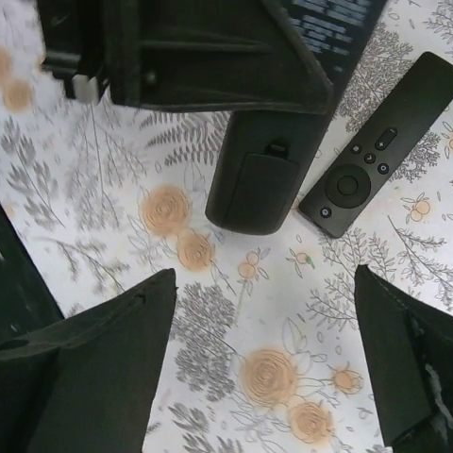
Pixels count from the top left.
Question: Tell me how wide the black remote control located at (415,103) is. [mm] No need to be exact. Format: JSON
Answer: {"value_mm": 38}

Question: So how far away from us is the fern-print table cover in this picture in mm? No need to be exact. Format: JSON
Answer: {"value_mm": 299}

Question: Report the longest visible dimension of the black remote control located at (415,103). [mm] No need to be exact. Format: JSON
Answer: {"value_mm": 150}

Question: At what distance from the camera does the black remote control located at (415,103) appear in mm? No need to be exact. Format: JSON
Answer: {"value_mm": 263}

Question: Find the distance between the black remote control located at (415,103) and the fern-print table cover located at (101,186). [mm] No need to be exact. Format: JSON
Answer: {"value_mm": 249}

